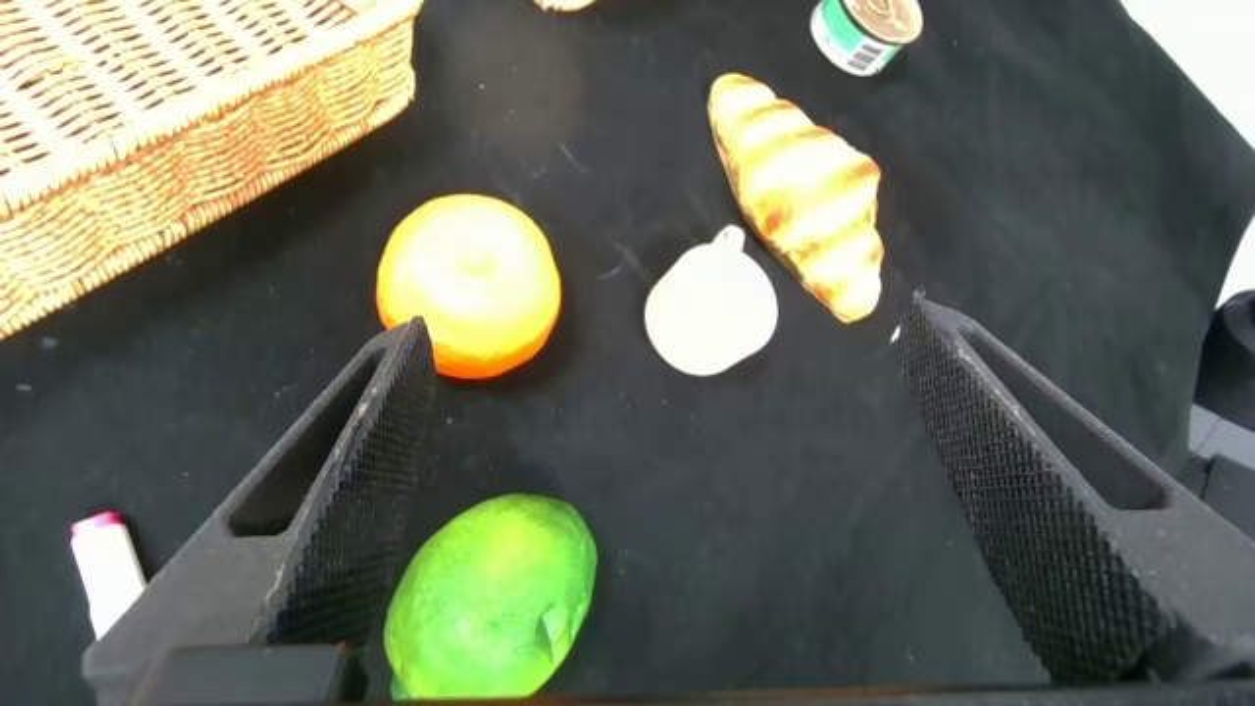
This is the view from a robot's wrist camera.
check: width of the croissant at (x=804, y=179) < 15 centimetres? yes
longest dimension the croissant at (x=804, y=179)
Report lengths in cm. Leave out the unit. 13.6
camera to the green fruit at (x=495, y=591) distance pls
Report lengths in cm. Leave out the unit. 20.0
If you stretched a string from the green fruit at (x=495, y=591) straight to the croissant at (x=804, y=179), how long would it be, in cm? Leave out the unit. 24.9
what depth is the croissant at (x=804, y=179) at
Report lengths in cm. Leave out the unit. 32.8
